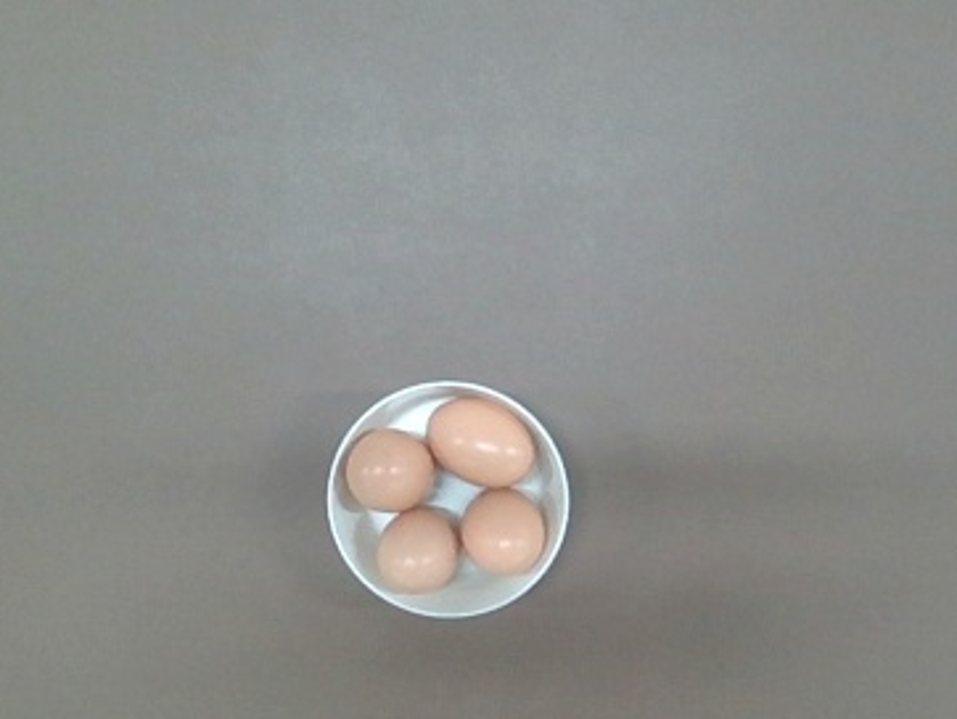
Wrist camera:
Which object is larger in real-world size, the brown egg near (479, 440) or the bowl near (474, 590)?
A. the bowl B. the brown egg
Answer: A. the bowl
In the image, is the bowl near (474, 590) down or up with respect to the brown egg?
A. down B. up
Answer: A. down
